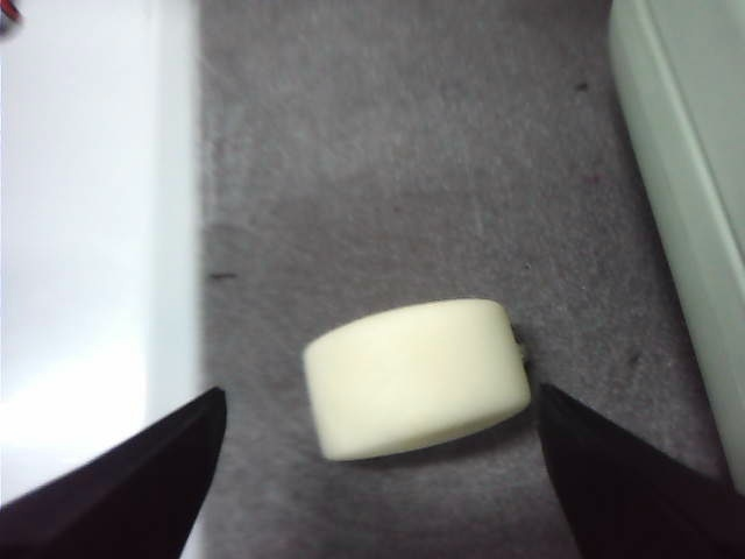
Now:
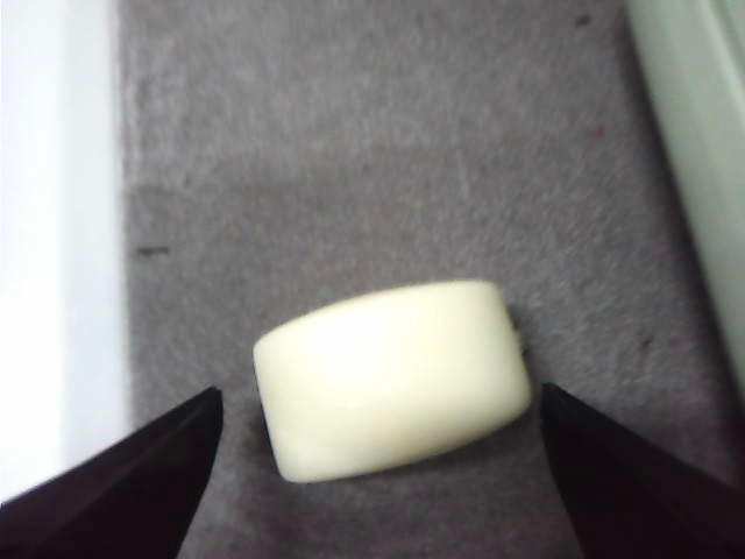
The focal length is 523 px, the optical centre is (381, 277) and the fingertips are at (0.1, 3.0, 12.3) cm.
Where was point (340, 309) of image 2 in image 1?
[367, 321]
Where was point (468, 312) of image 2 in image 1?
[473, 325]
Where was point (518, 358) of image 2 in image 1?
[519, 366]
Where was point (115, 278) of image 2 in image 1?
[191, 298]
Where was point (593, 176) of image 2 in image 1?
[589, 217]
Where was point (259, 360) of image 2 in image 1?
[304, 366]
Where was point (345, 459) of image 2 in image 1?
[372, 441]
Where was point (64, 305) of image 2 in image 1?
[151, 319]
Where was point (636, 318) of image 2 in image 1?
[625, 337]
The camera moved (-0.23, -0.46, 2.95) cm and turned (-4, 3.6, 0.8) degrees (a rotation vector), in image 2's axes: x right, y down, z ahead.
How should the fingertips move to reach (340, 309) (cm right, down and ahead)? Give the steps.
Match in image 1: (367, 321)
Lens distortion: small
Corrected for the turn = (367, 321) rotated by (4, -3.6, -0.8) degrees = (334, 285)
Parallax in y = 285 - 309 = -24 px
Pixels from centre = 285 - 277 = 8 px
Depth = (focal length * move down - pixels from centre * move ahead) / parallax = (523 * (-0.46) - 8 * 2.95) / (-24) = (-240.58 - 23.6) / (-24) = -264.18 / (-24) = 11.0 cm
Right of the camera = (x - centre x) * depth / focal length = (340 - 381) * 11.0 / 523 = -0.9 cm
Down from the camera = (y - centre y) * depth / focal length = (309 - 277) * 11.0 / 523 = 0.7 cm
Offset = (right, down, depth) - fingertips = (-0.9, 0.7, 11.0) - (0.1, 3.0, 12.3) = (-1.0, -2.3, -1.3) cm
Between the fingers? no
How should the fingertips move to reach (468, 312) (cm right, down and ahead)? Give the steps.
Match in image 1: (473, 325)
Lens distortion: small
Corrected for the turn = (473, 325) rotated by (4, -3.6, -0.8) degrees = (440, 287)
Parallax in x = 440 - 468 = -28 px
Pixels from centre = 440 - 381 = 59 px
Depth = (focal length * move right - pixels from centre * move ahead) / parallax = (523 * (-0.23) - 59 * 2.95) / (-28) = (-120.29 - 174.05) / (-28) = -294.34 / (-28) = 10.5 cm
Right of the camera = (x - centre x) * depth / focal length = (468 - 381) * 10.5 / 523 = 1.7 cm
Down from the camera = (y - centre y) * depth / focal length = (312 - 277) * 10.5 / 523 = 0.7 cm
Offset = (right, down, depth) - fingertips = (1.7, 0.7, 10.5) - (0.1, 3.0, 12.3) = (1.6, -2.3, -1.8) cm
Between the fingers? no
